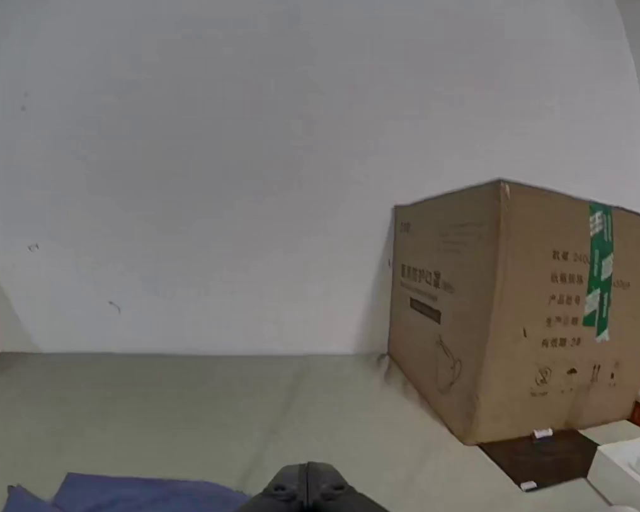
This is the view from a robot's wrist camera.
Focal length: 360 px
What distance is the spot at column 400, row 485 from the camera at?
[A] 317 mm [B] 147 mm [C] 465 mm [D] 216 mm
[C] 465 mm

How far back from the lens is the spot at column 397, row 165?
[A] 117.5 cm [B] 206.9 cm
[A] 117.5 cm

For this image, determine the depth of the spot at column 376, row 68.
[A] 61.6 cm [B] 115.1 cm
[B] 115.1 cm

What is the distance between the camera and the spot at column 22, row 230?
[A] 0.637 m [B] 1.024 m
[B] 1.024 m

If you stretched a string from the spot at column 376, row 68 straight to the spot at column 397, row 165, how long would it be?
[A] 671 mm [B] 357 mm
[B] 357 mm

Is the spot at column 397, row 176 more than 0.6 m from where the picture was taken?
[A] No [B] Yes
[B] Yes

